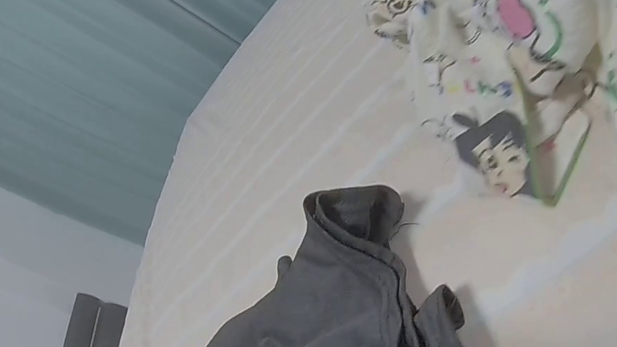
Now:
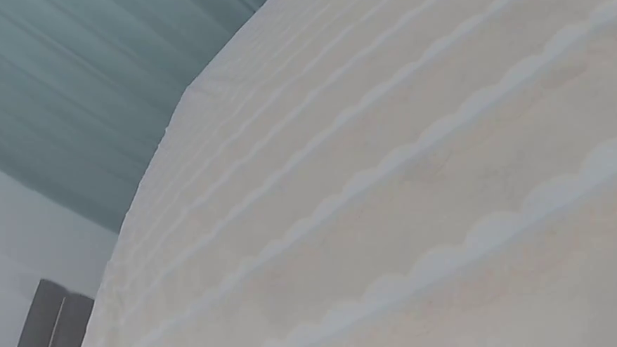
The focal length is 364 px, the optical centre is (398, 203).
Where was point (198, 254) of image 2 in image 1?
[195, 256]
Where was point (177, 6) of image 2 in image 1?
[170, 46]
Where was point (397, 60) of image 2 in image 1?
[286, 133]
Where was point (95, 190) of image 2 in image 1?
[120, 209]
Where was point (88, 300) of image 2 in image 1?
[121, 309]
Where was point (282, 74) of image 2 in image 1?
[241, 128]
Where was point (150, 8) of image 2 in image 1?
[147, 50]
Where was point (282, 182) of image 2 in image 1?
[234, 210]
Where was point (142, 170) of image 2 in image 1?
[158, 189]
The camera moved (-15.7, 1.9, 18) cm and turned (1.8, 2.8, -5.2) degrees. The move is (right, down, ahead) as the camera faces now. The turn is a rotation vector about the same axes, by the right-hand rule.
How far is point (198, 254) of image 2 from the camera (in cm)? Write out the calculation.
Match in image 1: (195, 256)
Lens distortion: too large to triangulate
Depth ~ 32.9 cm
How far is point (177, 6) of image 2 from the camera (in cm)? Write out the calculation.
Match in image 1: (170, 46)
Lens distortion: too large to triangulate
Depth ~ 119.7 cm
